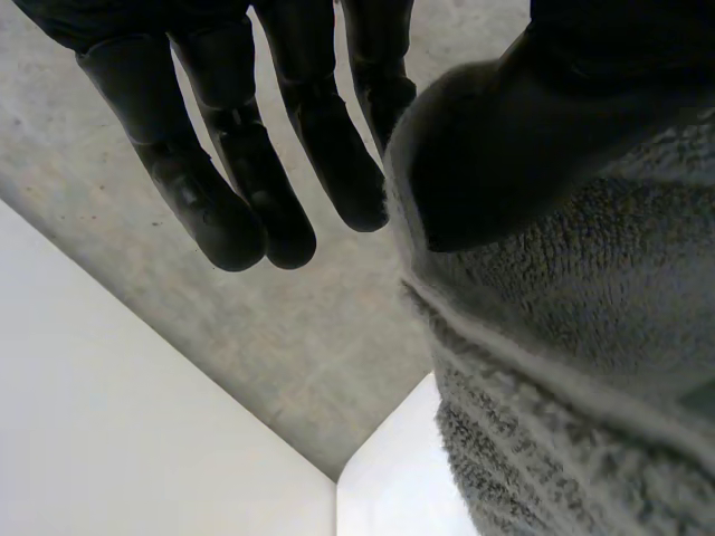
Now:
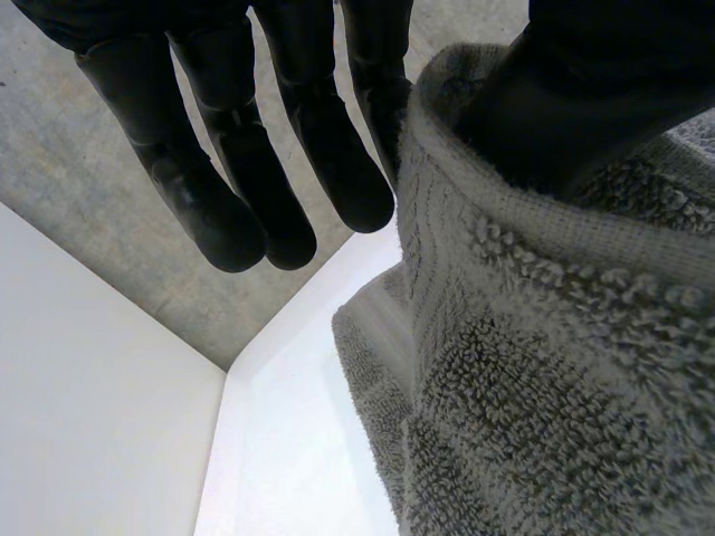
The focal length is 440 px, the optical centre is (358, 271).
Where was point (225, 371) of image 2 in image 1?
[334, 482]
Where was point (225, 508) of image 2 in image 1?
out of view
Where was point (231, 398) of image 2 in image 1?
[348, 516]
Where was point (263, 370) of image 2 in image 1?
[380, 489]
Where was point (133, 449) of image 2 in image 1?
out of view
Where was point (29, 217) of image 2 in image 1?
[166, 335]
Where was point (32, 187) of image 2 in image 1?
[170, 308]
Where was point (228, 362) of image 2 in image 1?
[336, 471]
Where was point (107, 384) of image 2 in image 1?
[241, 507]
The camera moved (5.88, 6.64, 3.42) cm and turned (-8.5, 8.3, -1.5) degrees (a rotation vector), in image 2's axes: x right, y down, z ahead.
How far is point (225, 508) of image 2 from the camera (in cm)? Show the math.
Same point in image 1: out of view, so can't triangulate
Depth by eye ≈ 37.1 cm
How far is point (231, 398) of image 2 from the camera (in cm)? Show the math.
Same point in image 1: (348, 516)
Lens distortion: small
With the camera's turn undone = (348, 516) rotated by (8.5, -8.3, 1.5) degrees = (281, 438)
Parallax in x = 281 - 231 = 50 px
Pixels from centre = 281 - 358 = -77 px
Depth = (focal length × move right - pixels from centre × move ahead) / parallax = (440 × 5.88 - (-77) × 3.42) / 50 = (2587.2 - (-263.34)) / 50 = 2850.54 / 50 = 57.0 cm
